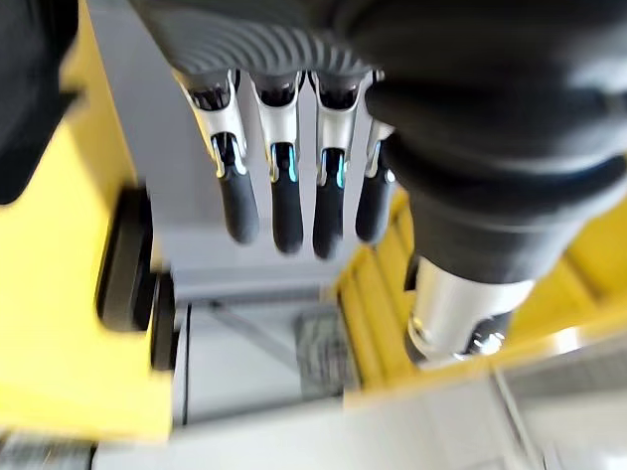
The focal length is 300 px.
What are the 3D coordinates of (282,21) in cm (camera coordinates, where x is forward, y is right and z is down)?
(6.3, -0.6, -4.4)

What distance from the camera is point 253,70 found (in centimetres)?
8.3

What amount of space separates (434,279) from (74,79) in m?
0.445

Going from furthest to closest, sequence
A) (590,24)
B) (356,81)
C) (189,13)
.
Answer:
(356,81) > (189,13) > (590,24)

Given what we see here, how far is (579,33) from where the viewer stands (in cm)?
3.8

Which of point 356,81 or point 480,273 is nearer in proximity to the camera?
point 480,273

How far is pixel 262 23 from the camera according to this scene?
6.3 cm

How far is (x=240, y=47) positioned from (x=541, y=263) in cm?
8.6

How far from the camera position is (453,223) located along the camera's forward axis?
6.3 cm

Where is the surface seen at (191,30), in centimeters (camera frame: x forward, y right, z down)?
(7.0, -2.8, -4.6)

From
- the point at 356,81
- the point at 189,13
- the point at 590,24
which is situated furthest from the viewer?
the point at 356,81

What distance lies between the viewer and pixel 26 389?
0.841ft

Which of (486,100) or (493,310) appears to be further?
(493,310)

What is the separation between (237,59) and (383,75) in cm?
4.0

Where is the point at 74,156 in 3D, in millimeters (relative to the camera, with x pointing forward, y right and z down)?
(347, -270, -88)

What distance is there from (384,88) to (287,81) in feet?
0.207

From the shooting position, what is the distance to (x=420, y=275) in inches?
3.65

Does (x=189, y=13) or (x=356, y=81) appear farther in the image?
(x=356, y=81)

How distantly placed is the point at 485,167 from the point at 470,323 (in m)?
0.059

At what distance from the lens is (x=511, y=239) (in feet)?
0.193

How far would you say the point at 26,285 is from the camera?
263 mm

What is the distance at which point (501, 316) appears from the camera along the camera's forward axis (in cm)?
9.1

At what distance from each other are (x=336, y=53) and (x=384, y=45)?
22mm
